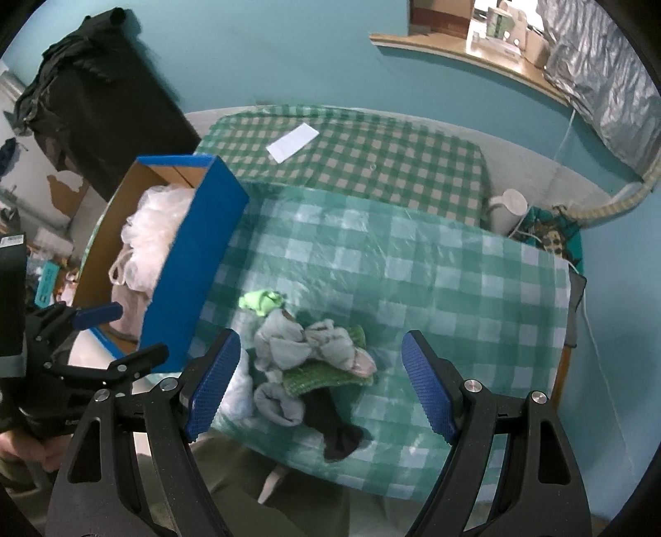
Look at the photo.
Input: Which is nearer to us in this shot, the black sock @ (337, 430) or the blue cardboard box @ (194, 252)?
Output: the black sock
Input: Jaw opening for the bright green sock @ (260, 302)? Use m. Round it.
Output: ~0.04 metres
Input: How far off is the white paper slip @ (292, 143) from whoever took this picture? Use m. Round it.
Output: ~0.88 metres
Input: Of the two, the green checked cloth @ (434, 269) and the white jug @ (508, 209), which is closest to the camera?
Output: the green checked cloth
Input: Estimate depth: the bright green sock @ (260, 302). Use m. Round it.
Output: ~0.32 metres
